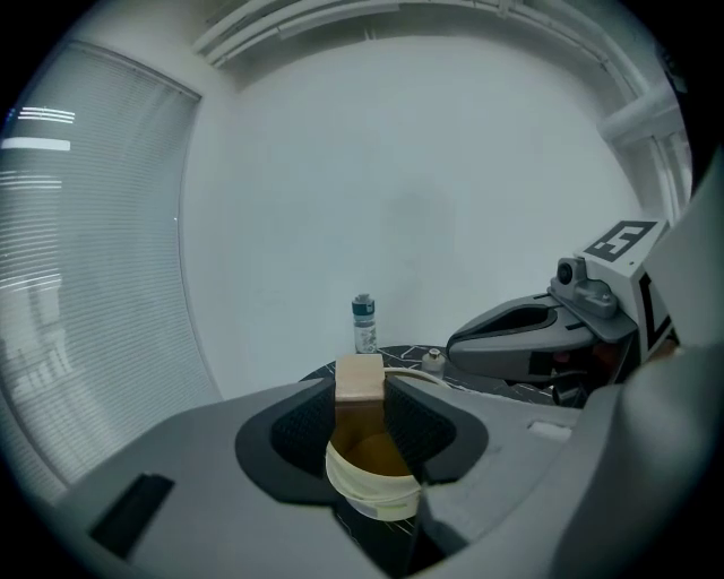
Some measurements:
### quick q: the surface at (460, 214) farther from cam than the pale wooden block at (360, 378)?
yes

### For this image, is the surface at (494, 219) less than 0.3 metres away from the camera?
no

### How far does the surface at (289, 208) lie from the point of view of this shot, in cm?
Maybe 78.2 centimetres.

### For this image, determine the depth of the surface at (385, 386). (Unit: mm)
Somewhere near 105 millimetres.

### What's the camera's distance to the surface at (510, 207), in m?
It's about 0.585 metres away.

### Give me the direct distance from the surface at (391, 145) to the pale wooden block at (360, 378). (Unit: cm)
Roughly 92.2 centimetres.

